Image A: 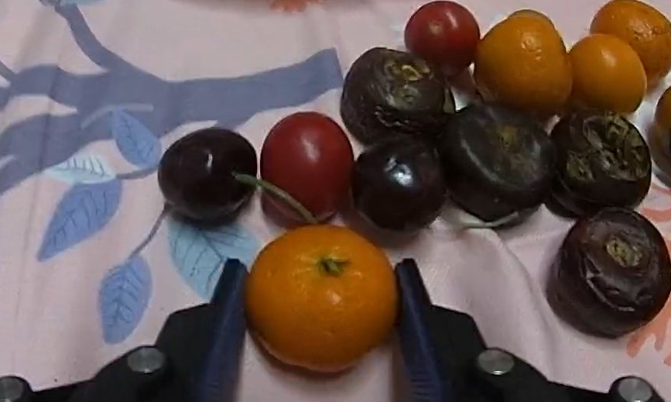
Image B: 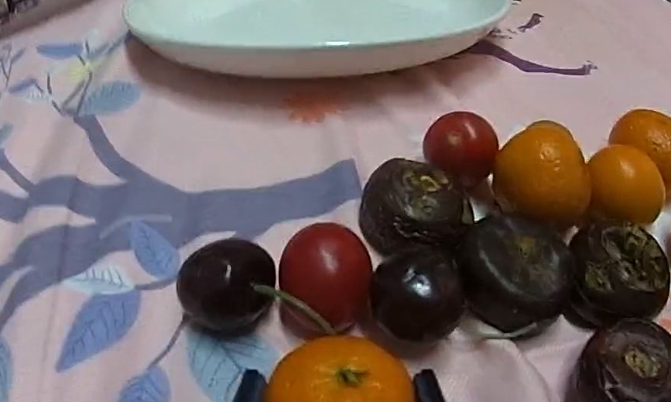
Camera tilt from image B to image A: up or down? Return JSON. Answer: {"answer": "down"}
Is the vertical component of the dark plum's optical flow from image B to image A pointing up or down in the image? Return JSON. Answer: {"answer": "up"}
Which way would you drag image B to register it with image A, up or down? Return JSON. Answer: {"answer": "up"}
